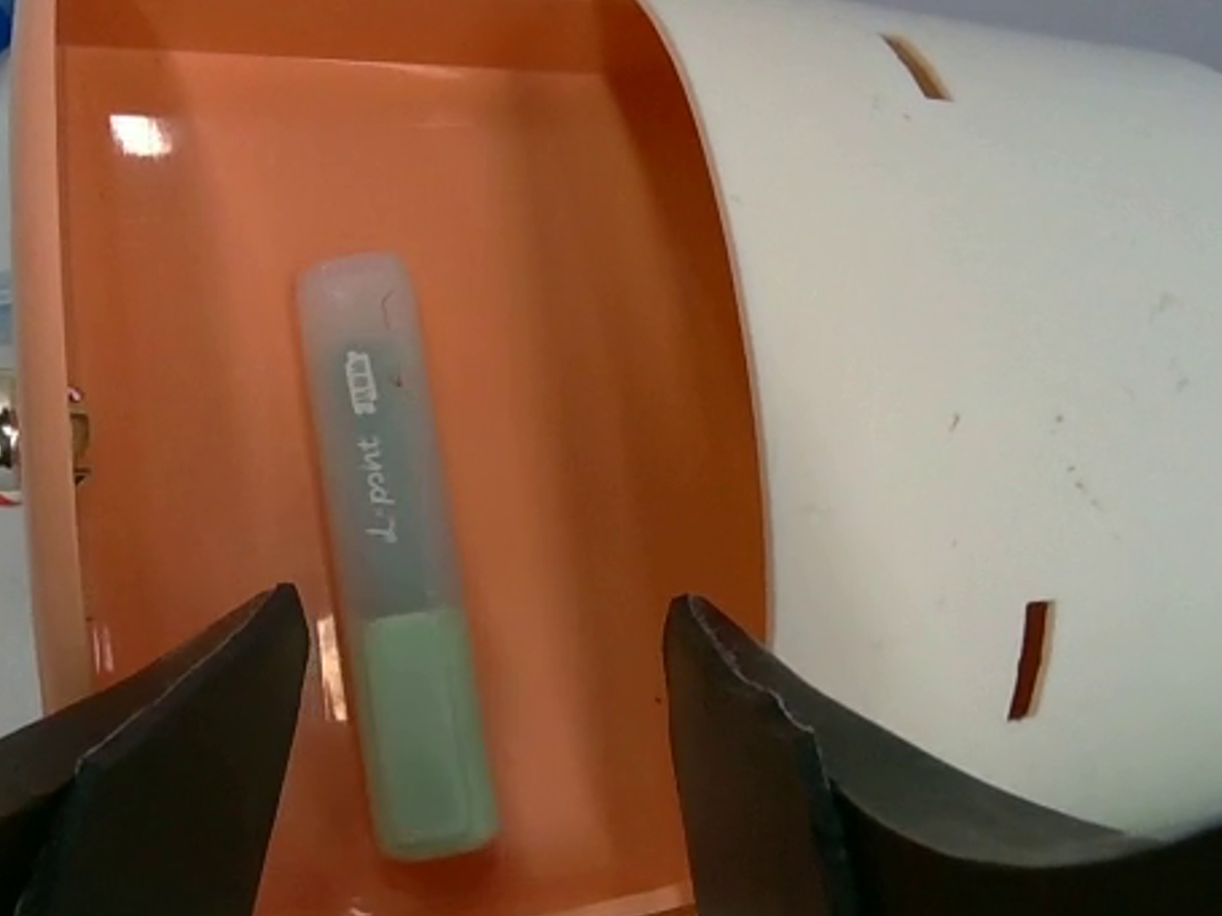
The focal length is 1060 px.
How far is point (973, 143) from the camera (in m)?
0.195
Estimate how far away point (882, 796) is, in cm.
7.8
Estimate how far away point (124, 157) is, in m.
0.205
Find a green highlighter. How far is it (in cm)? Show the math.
Location: (398, 570)
Edges: (344, 260), (438, 854)
Size in pixels = √((438 - 344)² + (854 - 260)²) = 601 px
Physical size ≈ 11.5 cm
Distance from the camera = focal length × physical size / size in pixels = 1060 × 11.5 / 601 = 20.3 cm
